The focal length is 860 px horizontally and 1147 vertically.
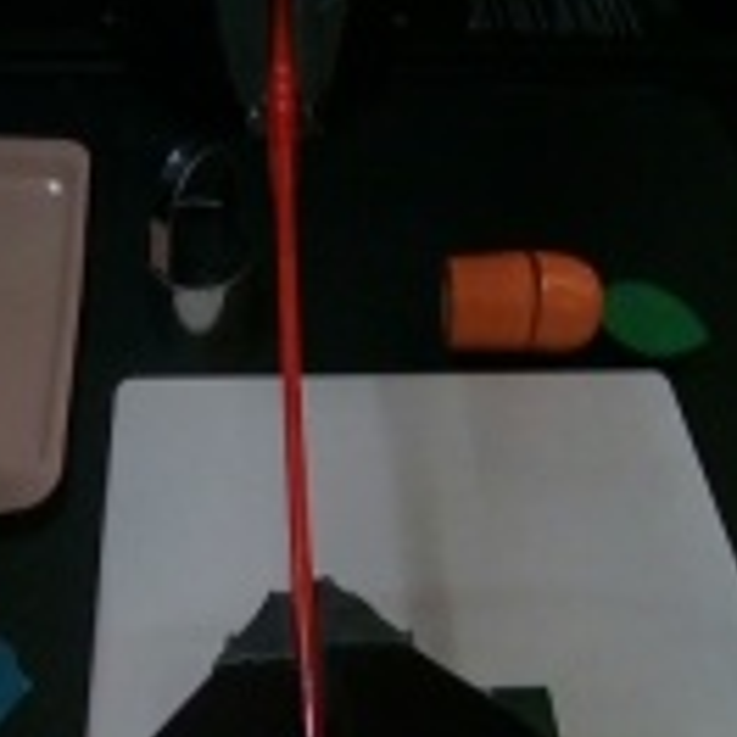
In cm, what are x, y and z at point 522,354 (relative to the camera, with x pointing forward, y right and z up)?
(47.6, 8.1, 0.5)

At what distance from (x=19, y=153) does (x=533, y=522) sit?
1.135 ft

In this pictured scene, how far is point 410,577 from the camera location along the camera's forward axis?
1.252ft

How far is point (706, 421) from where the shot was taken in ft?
1.515

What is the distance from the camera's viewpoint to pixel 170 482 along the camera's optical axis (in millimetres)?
396

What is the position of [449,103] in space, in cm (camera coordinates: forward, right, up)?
(61.0, 5.3, 13.4)

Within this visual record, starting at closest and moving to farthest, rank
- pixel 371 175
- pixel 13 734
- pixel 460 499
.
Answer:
pixel 13 734 → pixel 460 499 → pixel 371 175

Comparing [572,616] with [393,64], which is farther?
[393,64]

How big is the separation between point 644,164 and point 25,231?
39.3 centimetres

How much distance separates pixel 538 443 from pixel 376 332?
0.323ft

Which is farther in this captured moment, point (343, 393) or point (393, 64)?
point (393, 64)

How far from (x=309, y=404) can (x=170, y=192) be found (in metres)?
0.106

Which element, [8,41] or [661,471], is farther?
[8,41]

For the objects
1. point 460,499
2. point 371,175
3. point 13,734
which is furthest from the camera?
point 371,175

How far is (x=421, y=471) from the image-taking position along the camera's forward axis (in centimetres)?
41.7

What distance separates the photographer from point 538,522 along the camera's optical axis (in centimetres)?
40.7

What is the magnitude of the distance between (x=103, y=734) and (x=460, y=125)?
0.394 m

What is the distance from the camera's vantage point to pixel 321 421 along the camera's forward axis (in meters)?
0.429

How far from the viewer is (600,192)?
0.569 m

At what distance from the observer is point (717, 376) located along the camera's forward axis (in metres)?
0.483

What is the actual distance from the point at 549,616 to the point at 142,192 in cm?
30.7

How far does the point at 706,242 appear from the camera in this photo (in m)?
0.550

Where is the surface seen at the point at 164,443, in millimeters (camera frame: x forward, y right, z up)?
(409, -98, -27)
